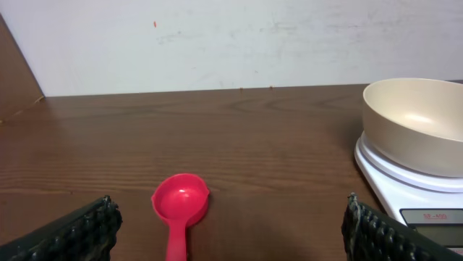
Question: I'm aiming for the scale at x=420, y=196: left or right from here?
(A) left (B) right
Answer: B

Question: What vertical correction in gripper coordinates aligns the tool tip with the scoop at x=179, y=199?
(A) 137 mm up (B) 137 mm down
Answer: B

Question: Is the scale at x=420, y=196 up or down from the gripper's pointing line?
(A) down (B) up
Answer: A

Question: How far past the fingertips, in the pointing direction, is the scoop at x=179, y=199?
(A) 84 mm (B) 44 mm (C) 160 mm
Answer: C

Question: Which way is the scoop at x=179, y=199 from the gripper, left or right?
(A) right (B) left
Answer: B

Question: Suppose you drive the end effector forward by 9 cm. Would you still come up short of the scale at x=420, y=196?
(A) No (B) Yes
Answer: B

